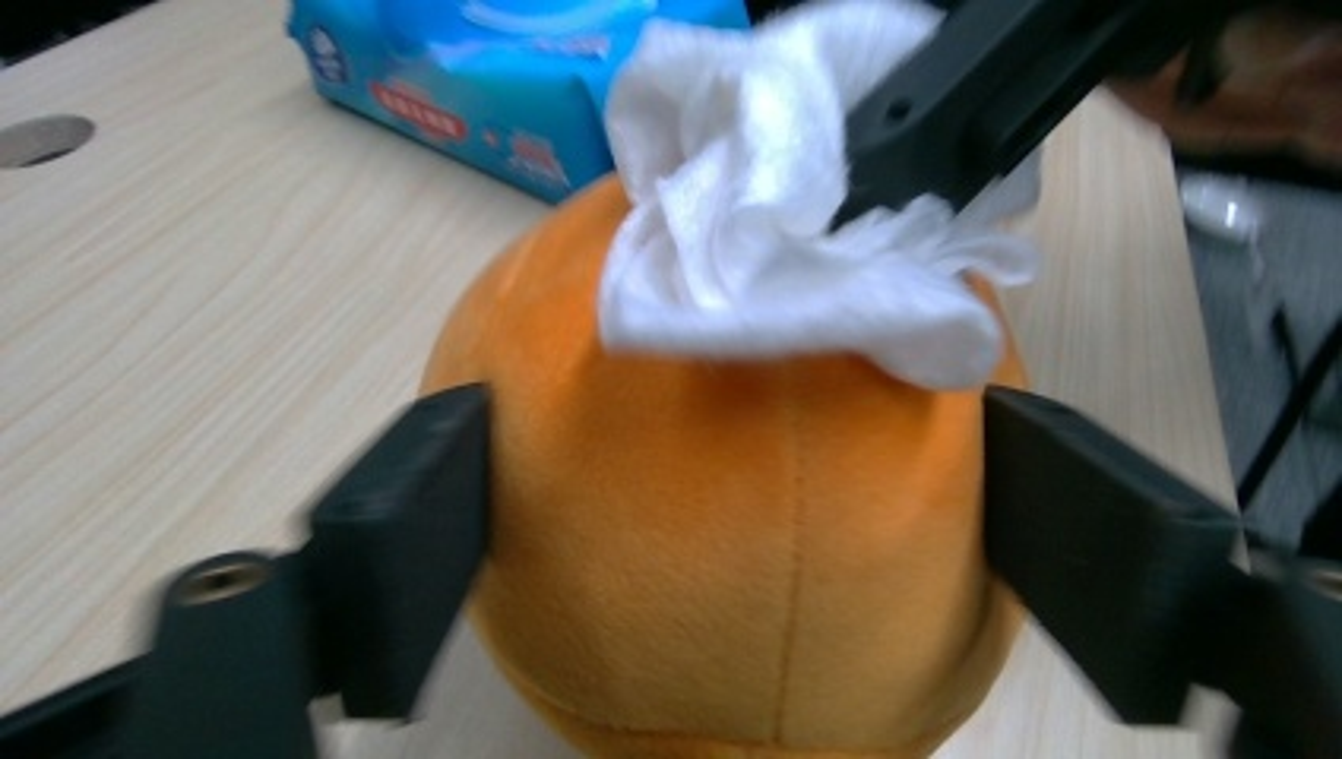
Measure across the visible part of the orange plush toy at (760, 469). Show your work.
Physical size ≈ 6.1 cm
Endpoints: (491, 466), (981, 472)
Apparent size = √((981 - 491)² + (472 - 466)²) = 490 px
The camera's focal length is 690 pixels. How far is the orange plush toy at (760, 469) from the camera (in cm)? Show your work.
Distance = focal length · physical size / apparent size = 690 · 6.1 / 490 = 8.6 cm
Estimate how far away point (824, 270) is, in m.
0.079
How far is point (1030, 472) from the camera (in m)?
0.080
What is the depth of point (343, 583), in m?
0.061
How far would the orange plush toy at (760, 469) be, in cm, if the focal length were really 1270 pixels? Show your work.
Distance = focal length · physical size / apparent size = 1270 · 6.1 / 490 = 15.8 cm
